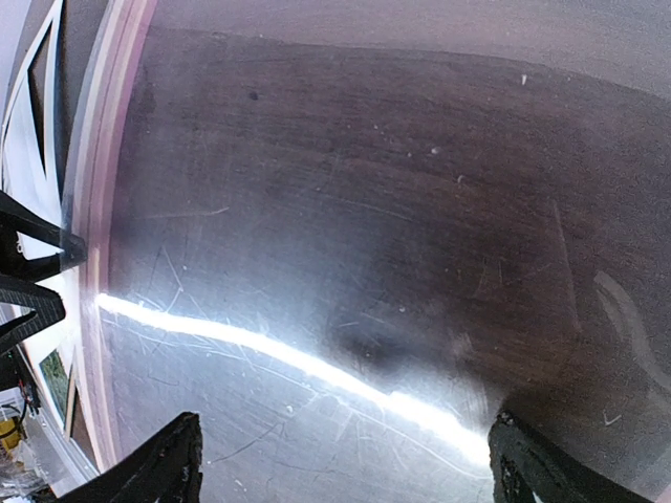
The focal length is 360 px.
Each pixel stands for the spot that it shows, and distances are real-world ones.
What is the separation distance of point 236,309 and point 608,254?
0.13 metres

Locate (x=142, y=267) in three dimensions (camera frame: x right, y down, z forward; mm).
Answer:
(-105, 10, 168)

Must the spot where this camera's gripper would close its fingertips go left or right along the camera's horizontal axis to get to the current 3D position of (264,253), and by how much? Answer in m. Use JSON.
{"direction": "left", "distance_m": 0.029}

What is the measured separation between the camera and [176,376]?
0.16m

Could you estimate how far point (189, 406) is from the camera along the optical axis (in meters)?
0.16

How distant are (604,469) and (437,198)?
0.345 ft

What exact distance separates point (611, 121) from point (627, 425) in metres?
0.09

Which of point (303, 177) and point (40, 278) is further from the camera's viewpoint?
point (40, 278)

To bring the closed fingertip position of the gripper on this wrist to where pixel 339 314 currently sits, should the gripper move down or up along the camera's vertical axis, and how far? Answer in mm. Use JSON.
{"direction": "up", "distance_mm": 33}

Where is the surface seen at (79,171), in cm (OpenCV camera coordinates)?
(-15.4, -4.6, 16.7)

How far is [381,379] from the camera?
0.11 meters

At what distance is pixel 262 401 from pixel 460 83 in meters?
0.14

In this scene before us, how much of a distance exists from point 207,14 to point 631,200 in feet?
0.60

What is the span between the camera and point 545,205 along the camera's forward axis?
84mm

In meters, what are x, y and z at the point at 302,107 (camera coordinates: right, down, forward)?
(-0.013, -0.049, 0.115)

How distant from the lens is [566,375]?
0.08 metres

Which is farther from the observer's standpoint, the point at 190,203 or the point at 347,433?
the point at 190,203

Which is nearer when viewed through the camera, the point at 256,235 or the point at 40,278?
the point at 256,235

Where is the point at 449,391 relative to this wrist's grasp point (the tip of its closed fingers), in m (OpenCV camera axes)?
(0.032, -0.011, 0.008)

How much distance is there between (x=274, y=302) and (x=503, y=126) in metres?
0.10

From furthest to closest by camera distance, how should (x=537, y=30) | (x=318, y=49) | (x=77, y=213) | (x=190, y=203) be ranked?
(x=77, y=213), (x=190, y=203), (x=318, y=49), (x=537, y=30)

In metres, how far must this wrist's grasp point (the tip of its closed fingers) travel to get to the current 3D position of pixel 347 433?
0.03

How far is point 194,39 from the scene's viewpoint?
13.9 centimetres

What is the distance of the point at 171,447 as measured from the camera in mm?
73

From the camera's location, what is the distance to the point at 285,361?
0.13m

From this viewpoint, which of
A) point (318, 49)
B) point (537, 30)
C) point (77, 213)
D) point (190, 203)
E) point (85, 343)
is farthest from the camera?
point (85, 343)

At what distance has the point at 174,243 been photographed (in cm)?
15.3
